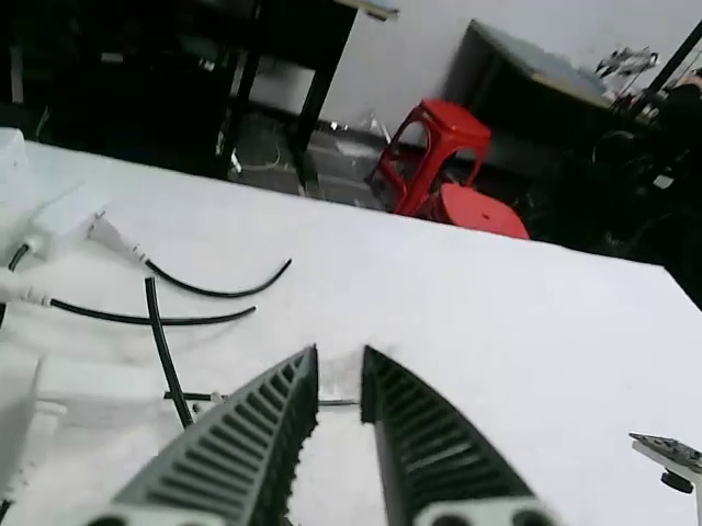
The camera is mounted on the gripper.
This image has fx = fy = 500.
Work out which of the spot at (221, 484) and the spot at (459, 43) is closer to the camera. the spot at (221, 484)
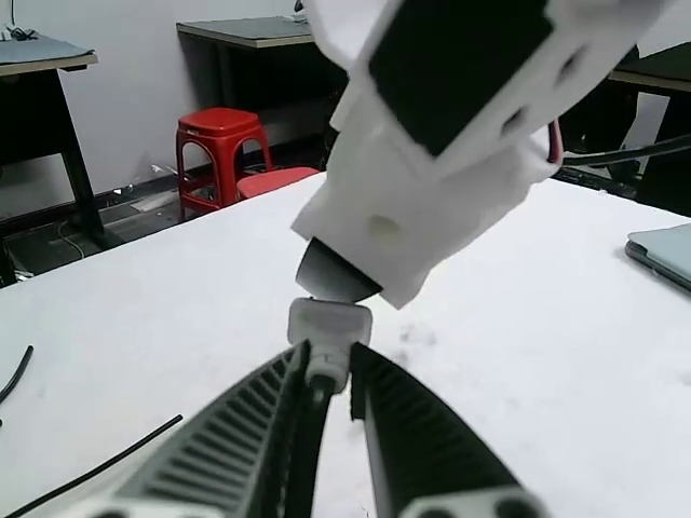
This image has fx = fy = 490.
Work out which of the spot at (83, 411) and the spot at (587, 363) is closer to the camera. the spot at (83, 411)
